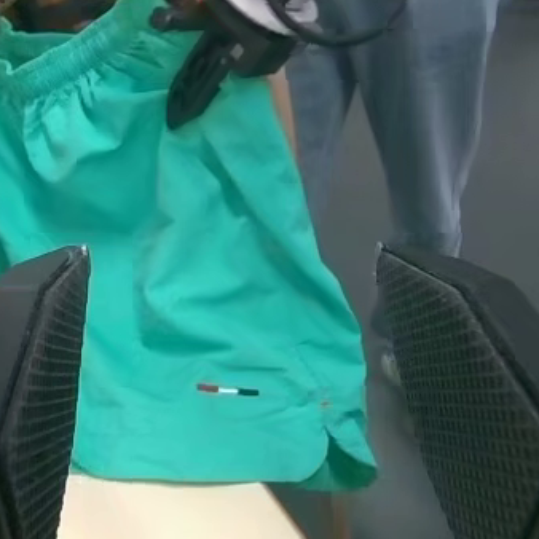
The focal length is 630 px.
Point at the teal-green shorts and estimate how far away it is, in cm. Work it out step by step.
Pixel: (153, 273)
Edges: (70, 34), (242, 482)
Size in pixels = √((242 - 70)² + (482 - 34)²) = 480 px
True size ≈ 29.6 cm
Depth = focal length · true size / size in pixels = 630 · 29.6 / 480 = 38.9 cm
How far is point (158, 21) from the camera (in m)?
0.381
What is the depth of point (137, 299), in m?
0.428
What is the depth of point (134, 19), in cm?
39.6
